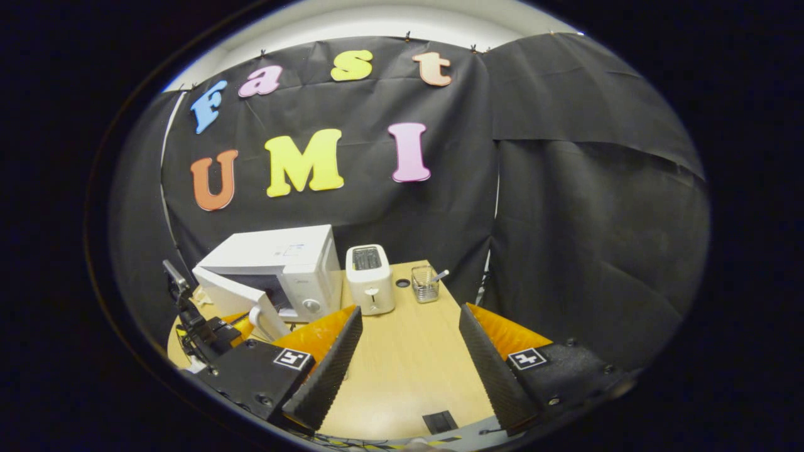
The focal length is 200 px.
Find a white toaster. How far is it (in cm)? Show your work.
Position in the image: (370, 280)
Edge pixels: (347, 283), (390, 277)
Size in pixels = √((390 - 347)² + (283 - 277)²) = 43 px
True size ≈ 11.8 cm
Distance = focal length · true size / size in pixels = 200 · 11.8 / 43 = 54.9 cm
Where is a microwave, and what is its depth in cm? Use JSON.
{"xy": [282, 260], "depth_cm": 41.9}
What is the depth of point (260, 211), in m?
0.740
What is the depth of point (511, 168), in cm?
77.5
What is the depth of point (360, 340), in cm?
45.6
